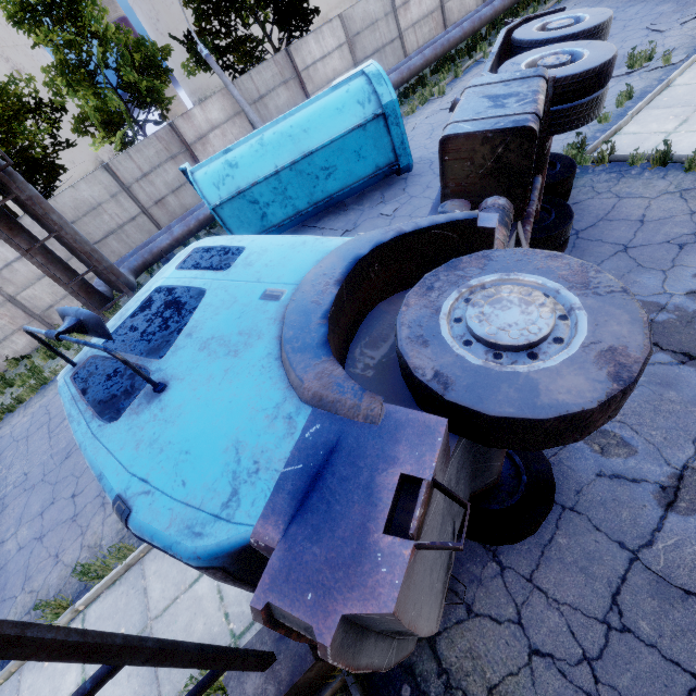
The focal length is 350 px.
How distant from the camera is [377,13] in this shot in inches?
619

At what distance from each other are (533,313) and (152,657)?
125 inches

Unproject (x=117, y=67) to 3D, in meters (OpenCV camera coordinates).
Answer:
(-10.76, -13.10, 16.28)

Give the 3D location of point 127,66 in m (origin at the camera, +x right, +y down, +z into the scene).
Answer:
(-10.46, -13.35, 16.53)

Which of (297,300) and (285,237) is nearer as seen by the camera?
(297,300)

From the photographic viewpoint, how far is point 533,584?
327 cm

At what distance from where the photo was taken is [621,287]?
1864mm

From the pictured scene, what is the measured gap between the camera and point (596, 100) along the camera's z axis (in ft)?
13.4

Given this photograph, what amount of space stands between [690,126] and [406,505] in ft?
31.1

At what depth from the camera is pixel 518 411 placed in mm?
1580

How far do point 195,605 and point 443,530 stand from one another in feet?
13.3

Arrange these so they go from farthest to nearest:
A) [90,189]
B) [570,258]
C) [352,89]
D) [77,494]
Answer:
1. [90,189]
2. [352,89]
3. [77,494]
4. [570,258]

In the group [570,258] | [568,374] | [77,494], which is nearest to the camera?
[568,374]

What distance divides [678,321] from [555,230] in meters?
2.03

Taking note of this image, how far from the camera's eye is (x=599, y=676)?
275 cm

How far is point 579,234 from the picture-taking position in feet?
19.6

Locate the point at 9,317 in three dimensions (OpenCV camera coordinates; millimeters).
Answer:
(-12761, -1168, 13109)

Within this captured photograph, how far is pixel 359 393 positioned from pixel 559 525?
10.3 feet

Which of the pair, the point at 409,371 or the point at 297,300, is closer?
the point at 409,371

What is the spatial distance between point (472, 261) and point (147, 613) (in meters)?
5.91

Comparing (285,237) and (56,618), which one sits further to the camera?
(56,618)

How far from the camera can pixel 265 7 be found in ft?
56.7

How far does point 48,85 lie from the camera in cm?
1560
